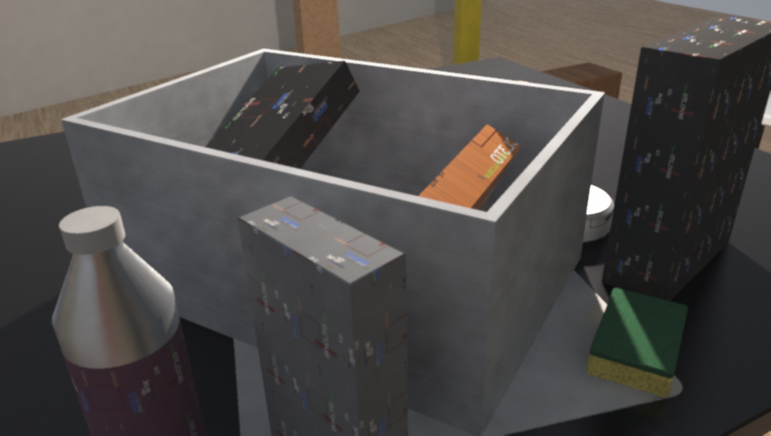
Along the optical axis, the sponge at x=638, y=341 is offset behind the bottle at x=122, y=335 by one hundred forty millimetres.
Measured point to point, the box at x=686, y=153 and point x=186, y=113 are four hundred fifty-seven millimetres apart.
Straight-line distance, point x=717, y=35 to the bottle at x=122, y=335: four hundred ninety-four millimetres.
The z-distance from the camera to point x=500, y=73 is one thousand two hundred twelve millimetres.
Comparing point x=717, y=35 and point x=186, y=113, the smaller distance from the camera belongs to point x=717, y=35.
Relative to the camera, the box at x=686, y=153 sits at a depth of four hundred ninety-one millimetres.
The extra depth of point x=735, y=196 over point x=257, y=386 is one hundred twenty-seven millimetres.
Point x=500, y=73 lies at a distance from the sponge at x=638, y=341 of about eight hundred twenty-six millimetres.
